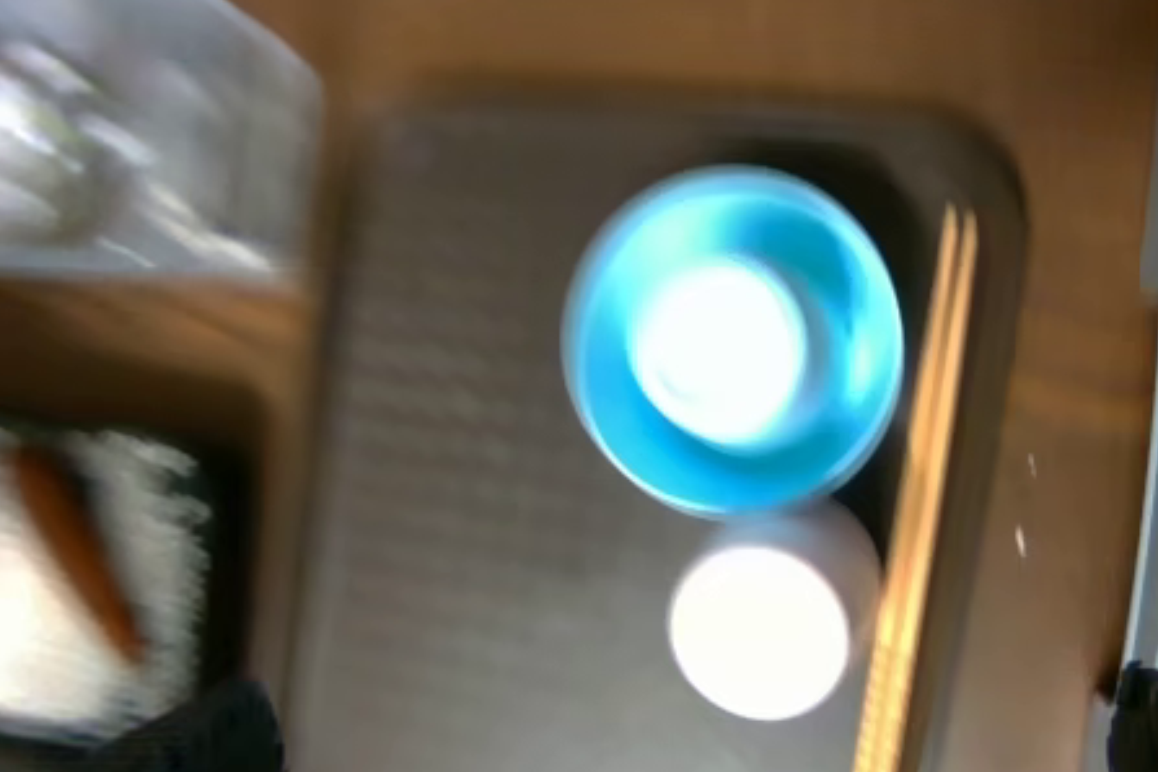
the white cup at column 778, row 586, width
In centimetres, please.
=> The width across the white cup at column 778, row 586 works out to 5.4 cm.
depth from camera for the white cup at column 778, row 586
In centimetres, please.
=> The range from the camera to the white cup at column 778, row 586 is 25.6 cm.
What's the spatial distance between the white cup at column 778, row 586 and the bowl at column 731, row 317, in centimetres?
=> Taking depth into account, the white cup at column 778, row 586 and the bowl at column 731, row 317 are 8.3 cm apart.
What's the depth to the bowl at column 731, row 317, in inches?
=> Relative to the camera, the bowl at column 731, row 317 sits at a depth of 10.0 in.
